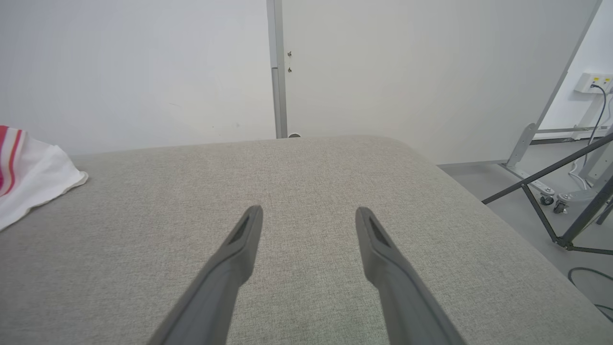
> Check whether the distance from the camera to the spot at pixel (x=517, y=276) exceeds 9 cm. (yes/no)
Yes
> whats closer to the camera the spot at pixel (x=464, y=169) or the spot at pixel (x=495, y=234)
spot at pixel (x=495, y=234)
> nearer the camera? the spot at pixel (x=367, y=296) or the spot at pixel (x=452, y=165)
spot at pixel (x=367, y=296)
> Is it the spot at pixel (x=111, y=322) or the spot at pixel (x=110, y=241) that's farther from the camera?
spot at pixel (x=110, y=241)
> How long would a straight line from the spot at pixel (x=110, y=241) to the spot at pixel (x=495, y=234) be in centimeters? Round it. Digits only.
40
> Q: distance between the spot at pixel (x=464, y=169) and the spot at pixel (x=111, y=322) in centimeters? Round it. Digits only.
132
